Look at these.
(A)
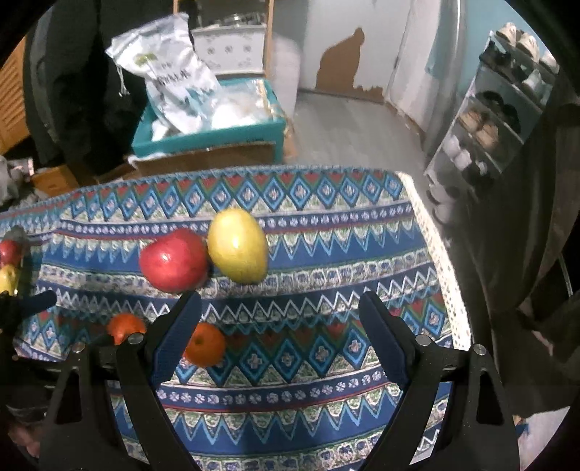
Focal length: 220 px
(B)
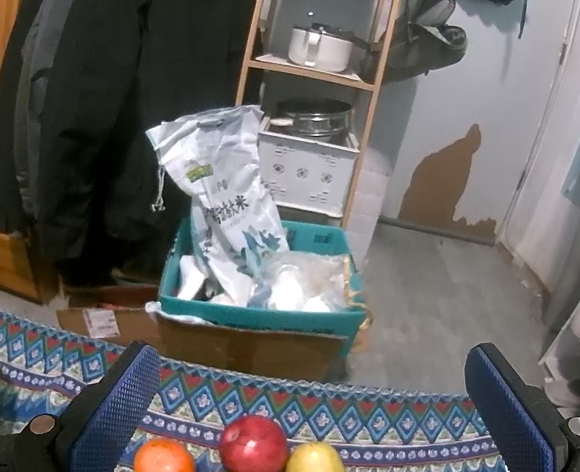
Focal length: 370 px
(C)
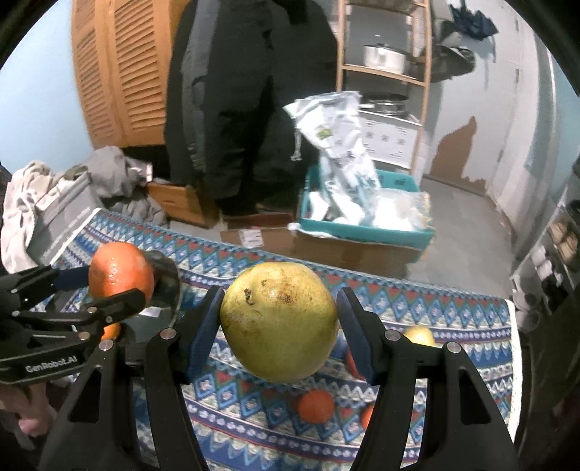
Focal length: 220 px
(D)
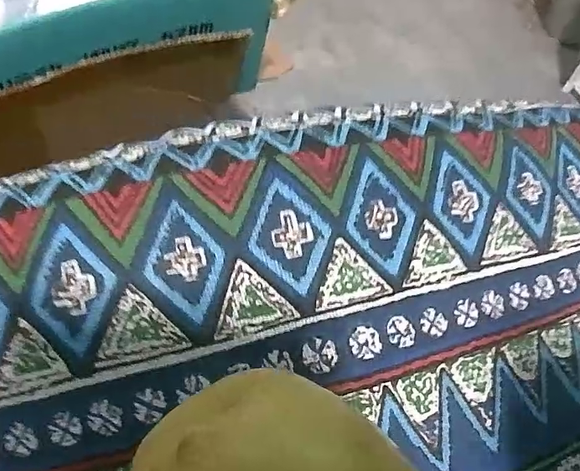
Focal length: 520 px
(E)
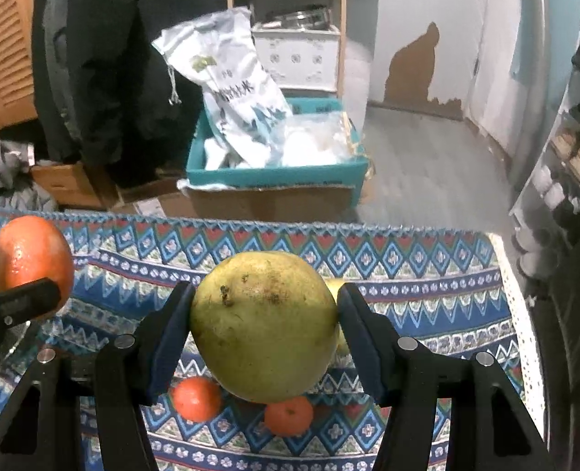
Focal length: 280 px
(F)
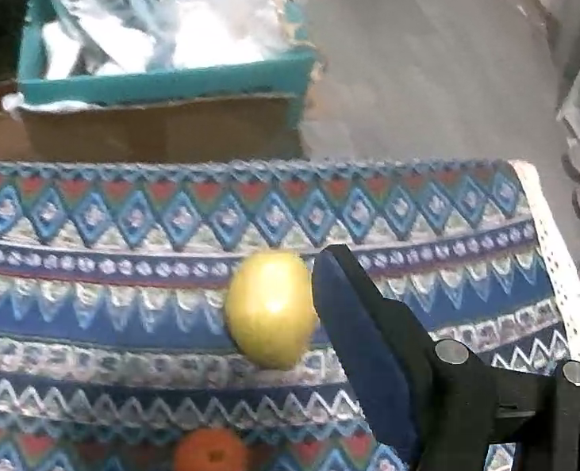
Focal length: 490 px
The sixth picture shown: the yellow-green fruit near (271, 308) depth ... 30.8 centimetres
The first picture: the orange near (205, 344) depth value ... 17.4 centimetres
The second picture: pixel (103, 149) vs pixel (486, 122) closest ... pixel (103, 149)
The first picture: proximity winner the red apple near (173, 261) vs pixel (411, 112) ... the red apple near (173, 261)
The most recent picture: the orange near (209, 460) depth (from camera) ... 26.8 centimetres
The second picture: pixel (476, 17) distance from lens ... 125.2 centimetres
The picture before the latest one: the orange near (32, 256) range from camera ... 10.2 centimetres
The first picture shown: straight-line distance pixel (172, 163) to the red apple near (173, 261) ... 35.3 centimetres
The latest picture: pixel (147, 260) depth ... 36.4 centimetres
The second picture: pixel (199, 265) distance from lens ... 68.6 centimetres
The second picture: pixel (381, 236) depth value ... 166.3 centimetres
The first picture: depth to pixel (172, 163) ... 45.0 centimetres
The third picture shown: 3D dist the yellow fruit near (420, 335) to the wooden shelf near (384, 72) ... 70.8 centimetres
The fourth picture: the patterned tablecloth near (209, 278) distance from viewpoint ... 16.5 centimetres
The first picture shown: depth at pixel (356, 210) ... 30.1 centimetres
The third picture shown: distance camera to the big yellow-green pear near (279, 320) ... 9.2 centimetres
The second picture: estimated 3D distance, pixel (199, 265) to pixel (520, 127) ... 159.4 centimetres
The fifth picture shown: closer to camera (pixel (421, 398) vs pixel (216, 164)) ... pixel (421, 398)
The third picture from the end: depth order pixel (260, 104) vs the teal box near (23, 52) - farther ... pixel (260, 104)
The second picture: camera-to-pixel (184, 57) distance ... 62.4 centimetres
